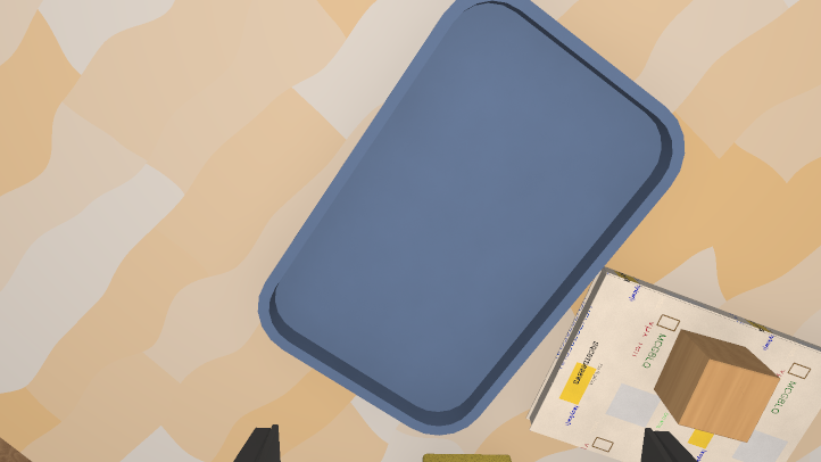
* **the tray at (470, 215) from gripper fingertips (cm):** 32
* **fingertip approach offset of the book at (628, 366) (cm):** 30
* **gap fingertips the cube at (715, 386) (cm):** 33
* **the book at (628, 366) left/right of gripper:** right
* **measured depth of the point at (397, 407) (cm):** 46
